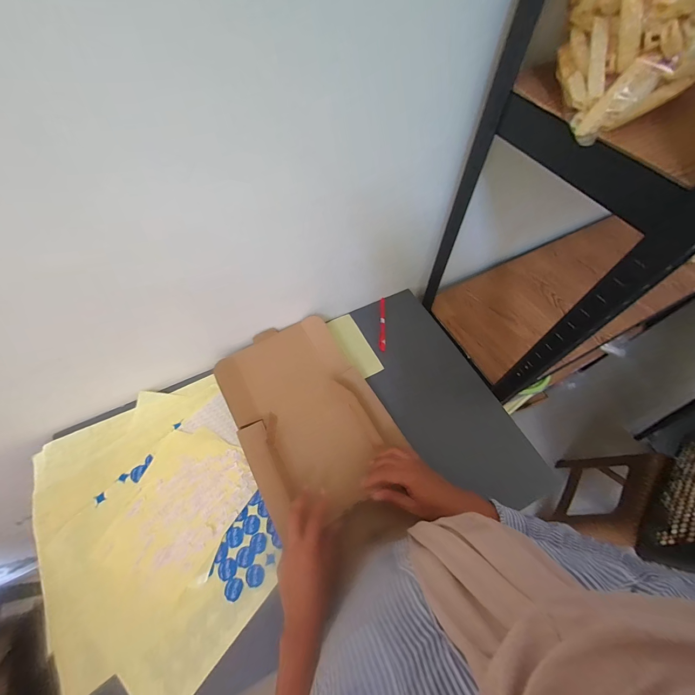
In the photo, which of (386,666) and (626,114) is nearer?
(386,666)

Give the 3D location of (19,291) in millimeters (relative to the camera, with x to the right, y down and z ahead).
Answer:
(-908, -154, 860)

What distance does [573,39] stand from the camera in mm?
316

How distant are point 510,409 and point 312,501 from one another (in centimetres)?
80.3

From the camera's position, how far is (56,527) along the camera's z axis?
49.9 centimetres

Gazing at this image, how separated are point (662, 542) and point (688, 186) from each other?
891 mm

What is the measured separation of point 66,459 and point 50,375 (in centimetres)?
51.9

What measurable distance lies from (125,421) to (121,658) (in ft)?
1.151

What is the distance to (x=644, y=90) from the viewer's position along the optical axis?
0.288 m

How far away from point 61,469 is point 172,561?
271 mm

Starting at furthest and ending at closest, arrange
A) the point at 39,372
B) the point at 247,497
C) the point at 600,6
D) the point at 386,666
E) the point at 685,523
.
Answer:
the point at 39,372 > the point at 685,523 > the point at 247,497 > the point at 600,6 > the point at 386,666

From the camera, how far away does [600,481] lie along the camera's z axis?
4.429ft

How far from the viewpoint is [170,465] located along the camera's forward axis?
55.4 centimetres

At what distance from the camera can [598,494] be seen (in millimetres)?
1389

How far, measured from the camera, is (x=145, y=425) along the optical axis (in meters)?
0.591

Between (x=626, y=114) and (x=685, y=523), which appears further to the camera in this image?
(x=685, y=523)

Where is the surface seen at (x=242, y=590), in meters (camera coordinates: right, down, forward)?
(-0.160, 0.367, 0.471)

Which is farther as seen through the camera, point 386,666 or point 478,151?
point 478,151

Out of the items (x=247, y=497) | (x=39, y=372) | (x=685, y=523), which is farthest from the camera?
(x=39, y=372)

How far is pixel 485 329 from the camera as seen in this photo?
2.376 ft

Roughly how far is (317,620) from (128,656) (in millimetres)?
293

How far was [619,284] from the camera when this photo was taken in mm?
358

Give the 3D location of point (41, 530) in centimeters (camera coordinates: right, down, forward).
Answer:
(-49.4, 29.6, 50.3)
